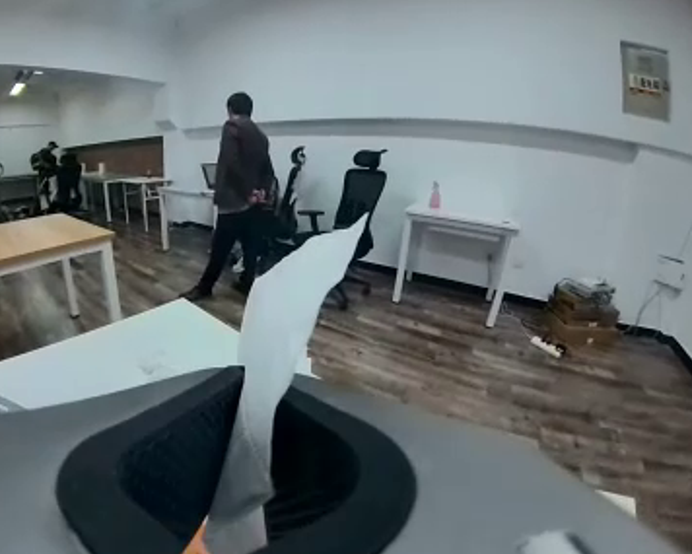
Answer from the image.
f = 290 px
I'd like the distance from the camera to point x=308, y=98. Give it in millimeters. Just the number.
2267
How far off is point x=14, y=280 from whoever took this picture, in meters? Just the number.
1.431
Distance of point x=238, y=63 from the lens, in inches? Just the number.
91.8
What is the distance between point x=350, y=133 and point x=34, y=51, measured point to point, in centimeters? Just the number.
307.0
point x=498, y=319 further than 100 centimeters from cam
Yes
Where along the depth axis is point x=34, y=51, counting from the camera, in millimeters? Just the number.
1108
